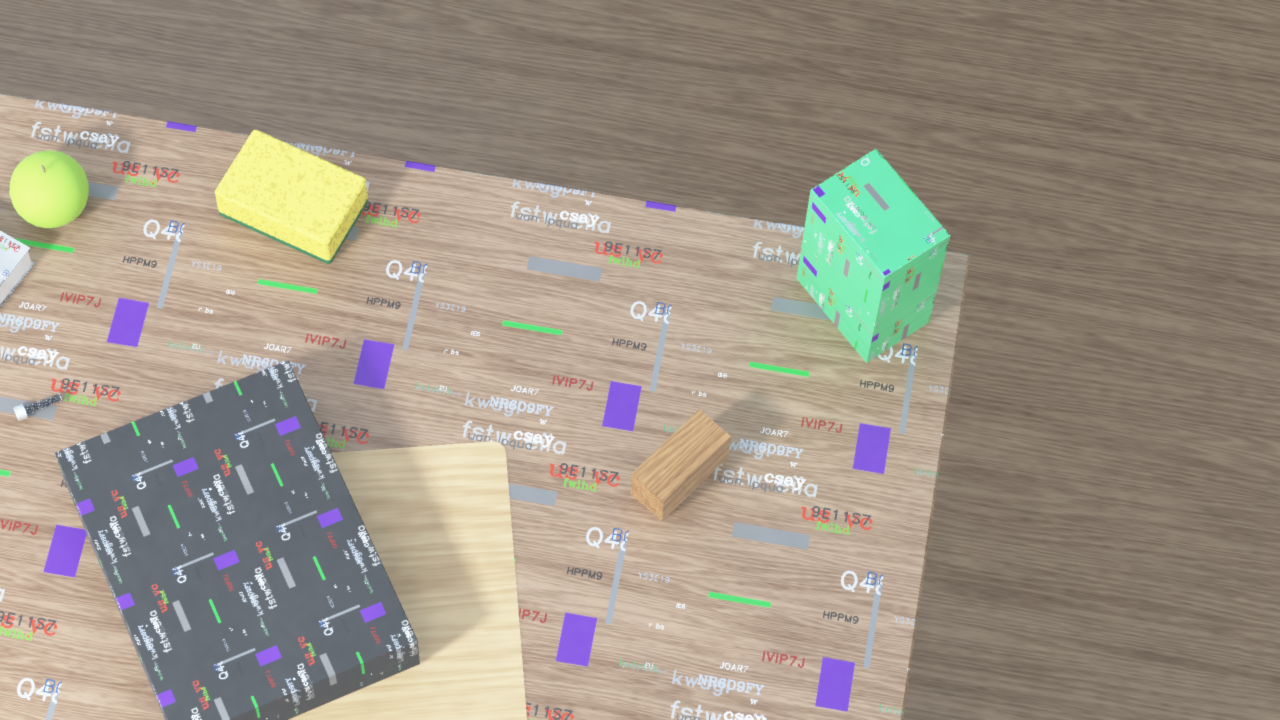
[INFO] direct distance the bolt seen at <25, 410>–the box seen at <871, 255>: 0.69m
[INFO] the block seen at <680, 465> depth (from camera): 2.54m
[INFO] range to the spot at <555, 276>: 2.65m
